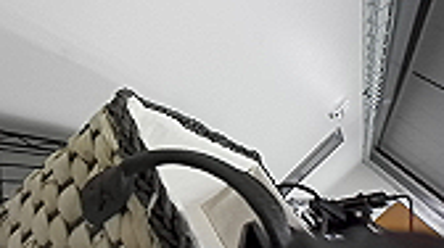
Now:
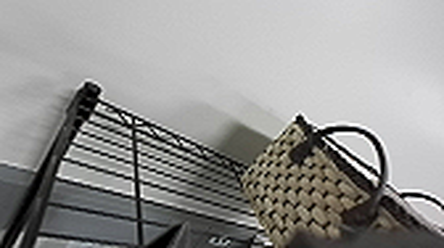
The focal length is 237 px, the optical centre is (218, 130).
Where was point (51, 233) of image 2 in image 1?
out of view
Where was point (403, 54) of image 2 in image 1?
out of view
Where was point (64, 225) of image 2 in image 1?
out of view
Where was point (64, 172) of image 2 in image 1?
out of view
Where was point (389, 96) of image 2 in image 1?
[240, 46]
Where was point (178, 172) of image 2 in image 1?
out of view
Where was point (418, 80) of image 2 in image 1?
[269, 30]
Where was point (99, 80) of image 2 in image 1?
out of view
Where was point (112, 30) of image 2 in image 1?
out of view
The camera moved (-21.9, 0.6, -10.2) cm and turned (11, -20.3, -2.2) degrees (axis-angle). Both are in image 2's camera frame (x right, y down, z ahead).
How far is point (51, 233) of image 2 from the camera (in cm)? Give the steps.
In image 1: out of view, so can't triangulate
Depth by eye ≈ 51.9 cm
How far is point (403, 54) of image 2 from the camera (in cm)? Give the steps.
In image 1: out of view, so can't triangulate
Depth by eye ≈ 61.2 cm
